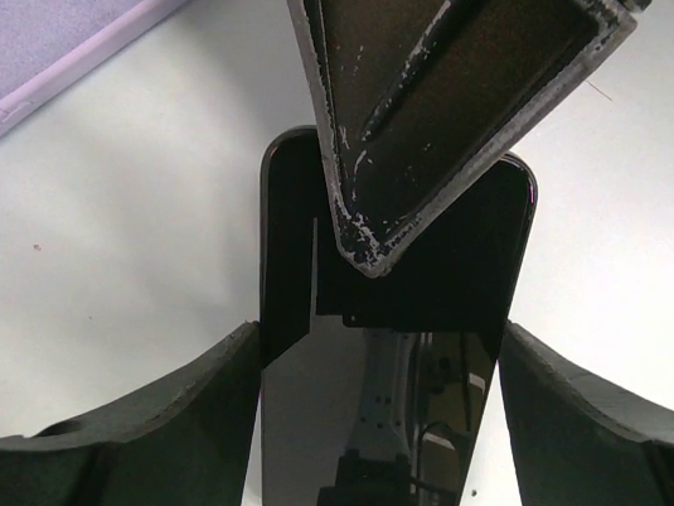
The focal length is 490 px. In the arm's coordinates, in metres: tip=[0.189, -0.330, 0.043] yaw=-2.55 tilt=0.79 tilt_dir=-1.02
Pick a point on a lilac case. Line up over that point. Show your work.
Lilac case: pixel (52, 24)
Where the gripper would land: (381, 329)
Gap right in the picture: about -0.107 m
Gap up in the picture: about 0.099 m
Picture right, in the arm's axes = (cos(yaw), sin(yaw)) = (cos(-2.55), sin(-2.55)) = (-0.830, -0.558)
Picture up, in the arm's axes = (-sin(yaw), cos(yaw)) = (0.558, -0.830)
Move = gap right * picture right + gap up * picture up = -0.107 * (-0.830, -0.558) + 0.099 * (0.558, -0.830) = (0.144, -0.022) m
New position = tip + move = (0.189, -0.330) + (0.144, -0.022) = (0.333, -0.352) m
Length of the move = sqrt(0.144^2 + (-0.022)^2) = 0.146 m
Lined up already (within 0.02 m)? 0.146 >= 0.02, so no
